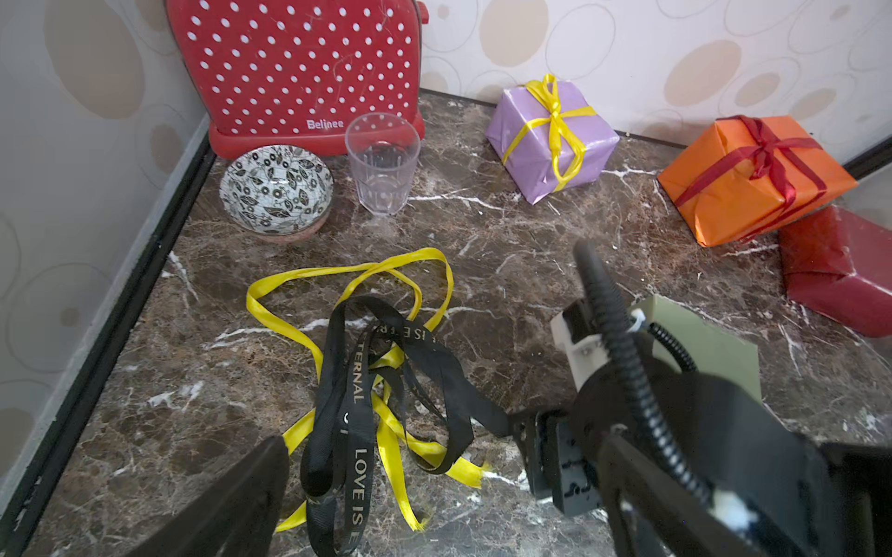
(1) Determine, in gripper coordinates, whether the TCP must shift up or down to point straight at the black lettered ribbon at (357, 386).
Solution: It's down.
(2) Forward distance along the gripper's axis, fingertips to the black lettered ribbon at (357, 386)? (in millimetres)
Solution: Still 164 millimetres.
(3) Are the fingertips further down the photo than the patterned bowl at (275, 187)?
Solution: Yes.
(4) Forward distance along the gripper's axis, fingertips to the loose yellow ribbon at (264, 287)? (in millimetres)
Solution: Still 238 millimetres.
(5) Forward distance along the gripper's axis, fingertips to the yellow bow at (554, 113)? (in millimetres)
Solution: Still 411 millimetres.
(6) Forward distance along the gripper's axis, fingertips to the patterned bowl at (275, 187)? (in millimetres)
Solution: Still 328 millimetres.
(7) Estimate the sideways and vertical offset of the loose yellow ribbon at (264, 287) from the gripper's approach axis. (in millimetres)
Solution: Go 194 millimetres left and 75 millimetres down.
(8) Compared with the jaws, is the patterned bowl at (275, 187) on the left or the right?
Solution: Should be left.
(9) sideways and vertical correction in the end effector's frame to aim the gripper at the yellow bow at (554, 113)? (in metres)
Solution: Go 0.153 metres right and 0.084 metres up.
